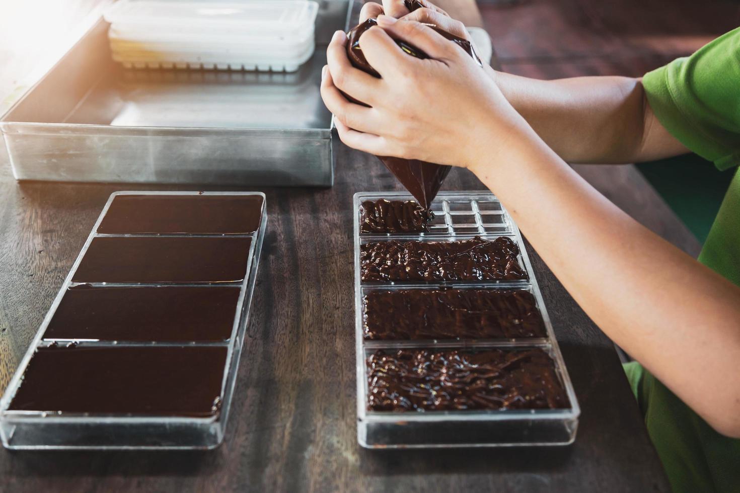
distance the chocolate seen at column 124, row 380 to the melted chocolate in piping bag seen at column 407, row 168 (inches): 9.3
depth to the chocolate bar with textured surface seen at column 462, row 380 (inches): 21.2
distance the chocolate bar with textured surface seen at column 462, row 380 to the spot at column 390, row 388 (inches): 1.8
